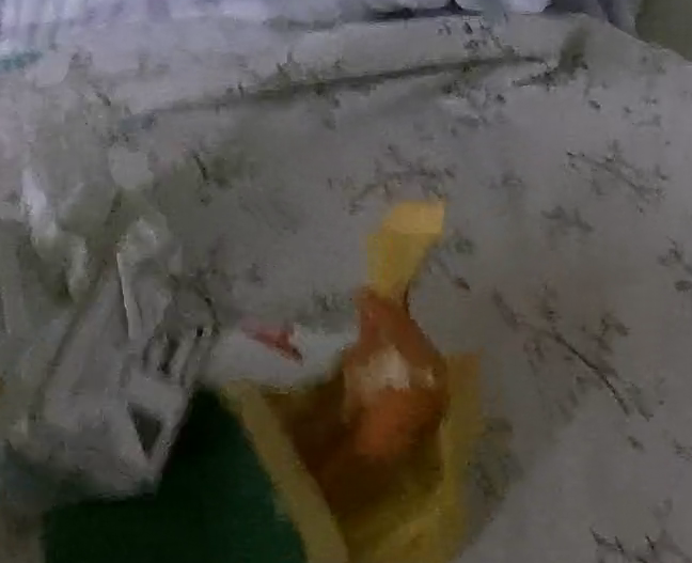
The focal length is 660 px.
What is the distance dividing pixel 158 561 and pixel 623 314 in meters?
0.20

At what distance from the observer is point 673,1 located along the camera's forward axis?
1311 mm

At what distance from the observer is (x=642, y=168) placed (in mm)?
310

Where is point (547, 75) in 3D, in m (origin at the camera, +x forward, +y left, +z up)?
(0.341, -0.108, 0.118)

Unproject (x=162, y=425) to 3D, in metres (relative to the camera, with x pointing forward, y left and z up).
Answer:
(0.142, 0.041, -0.032)

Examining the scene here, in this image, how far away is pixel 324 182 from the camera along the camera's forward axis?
311mm

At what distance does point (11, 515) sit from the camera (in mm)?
216

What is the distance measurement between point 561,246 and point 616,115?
0.10 metres

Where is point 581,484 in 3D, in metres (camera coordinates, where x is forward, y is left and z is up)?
(0.208, -0.082, -0.066)

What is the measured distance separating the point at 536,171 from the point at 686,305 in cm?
9.5

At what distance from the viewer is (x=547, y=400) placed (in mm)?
231

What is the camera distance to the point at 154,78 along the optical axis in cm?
33.8

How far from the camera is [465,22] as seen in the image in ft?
1.00

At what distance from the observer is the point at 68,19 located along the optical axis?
0.41 m

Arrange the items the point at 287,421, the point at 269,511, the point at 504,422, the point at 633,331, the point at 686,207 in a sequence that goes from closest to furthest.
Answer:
the point at 269,511 < the point at 287,421 < the point at 504,422 < the point at 633,331 < the point at 686,207

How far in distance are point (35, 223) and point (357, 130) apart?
16.1cm

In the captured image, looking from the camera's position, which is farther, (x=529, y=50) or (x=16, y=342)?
(x=529, y=50)

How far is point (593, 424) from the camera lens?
0.22m

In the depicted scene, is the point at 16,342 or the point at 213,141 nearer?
the point at 16,342

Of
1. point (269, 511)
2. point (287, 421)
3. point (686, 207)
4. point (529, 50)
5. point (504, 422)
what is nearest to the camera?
point (269, 511)

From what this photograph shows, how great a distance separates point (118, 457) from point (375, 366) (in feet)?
0.23

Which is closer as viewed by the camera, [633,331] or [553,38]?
[633,331]

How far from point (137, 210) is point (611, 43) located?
265mm
